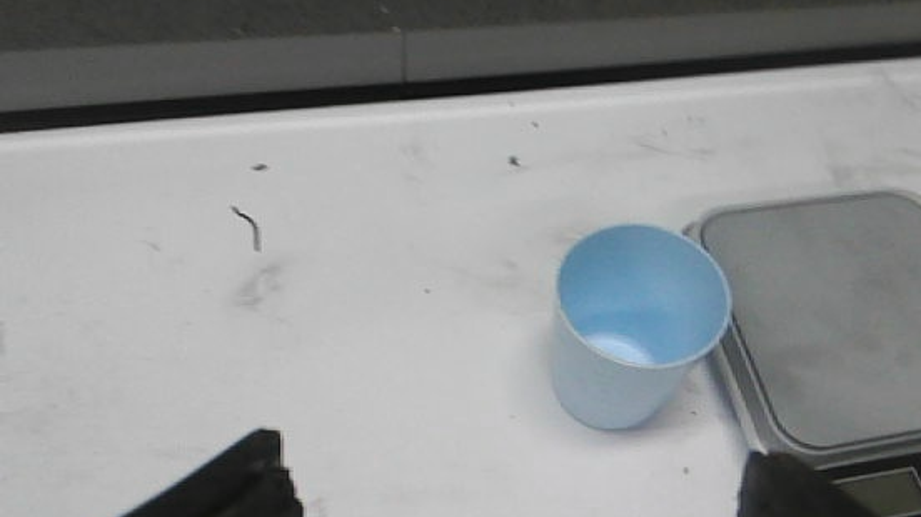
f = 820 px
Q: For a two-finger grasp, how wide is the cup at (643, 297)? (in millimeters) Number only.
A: 70
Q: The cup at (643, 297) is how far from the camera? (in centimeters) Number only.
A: 40.2
